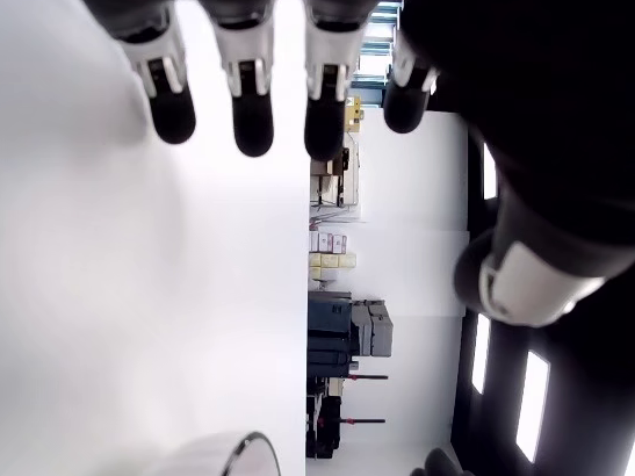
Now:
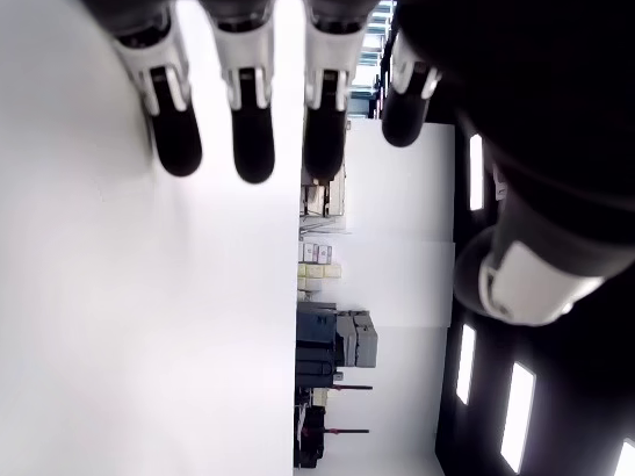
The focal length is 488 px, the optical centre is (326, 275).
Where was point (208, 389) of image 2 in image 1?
[212, 341]
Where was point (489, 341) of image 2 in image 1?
[504, 331]
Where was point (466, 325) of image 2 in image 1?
[480, 315]
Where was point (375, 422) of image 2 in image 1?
[391, 411]
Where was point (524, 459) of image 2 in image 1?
[539, 448]
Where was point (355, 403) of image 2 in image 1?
[371, 392]
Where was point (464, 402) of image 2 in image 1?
[480, 391]
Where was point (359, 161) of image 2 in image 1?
[372, 151]
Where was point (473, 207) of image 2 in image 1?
[486, 196]
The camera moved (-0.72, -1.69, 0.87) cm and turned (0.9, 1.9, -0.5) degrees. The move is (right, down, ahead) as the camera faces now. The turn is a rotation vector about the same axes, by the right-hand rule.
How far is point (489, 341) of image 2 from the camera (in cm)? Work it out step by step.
In image 1: (504, 331)
Lens distortion: too large to triangulate
Depth ≈ 376.7 cm
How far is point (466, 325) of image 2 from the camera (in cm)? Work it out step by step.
In image 1: (480, 315)
Lens distortion: too large to triangulate
Depth ≈ 403.5 cm
